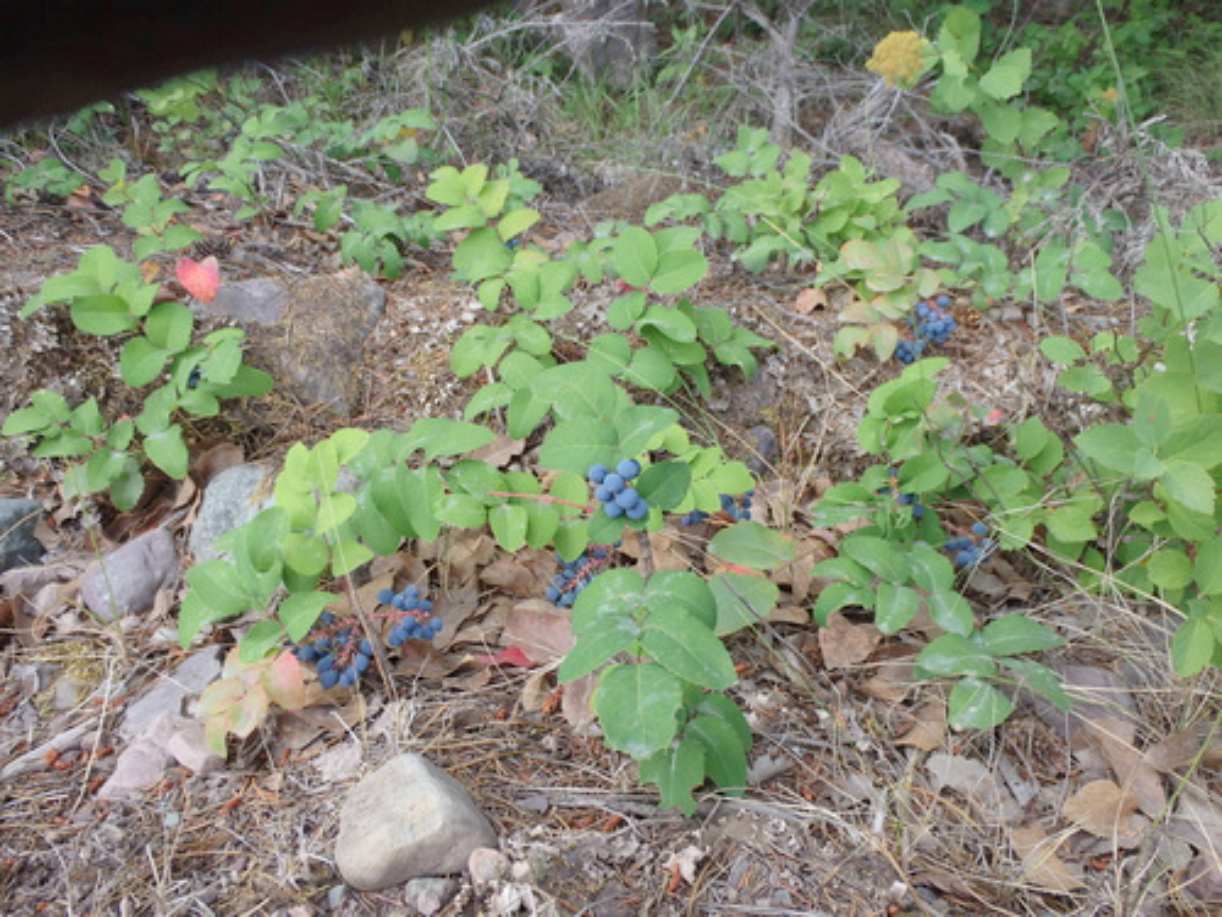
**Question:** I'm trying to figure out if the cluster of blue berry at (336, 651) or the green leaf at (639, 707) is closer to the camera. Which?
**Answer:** the green leaf

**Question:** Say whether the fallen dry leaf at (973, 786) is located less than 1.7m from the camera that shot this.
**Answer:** yes

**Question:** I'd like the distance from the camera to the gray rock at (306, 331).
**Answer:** 0.999m

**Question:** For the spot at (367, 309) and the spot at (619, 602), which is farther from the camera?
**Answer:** the spot at (367, 309)

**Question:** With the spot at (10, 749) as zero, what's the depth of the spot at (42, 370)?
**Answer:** 0.198m

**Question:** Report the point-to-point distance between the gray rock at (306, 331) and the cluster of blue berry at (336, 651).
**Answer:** 0.345m

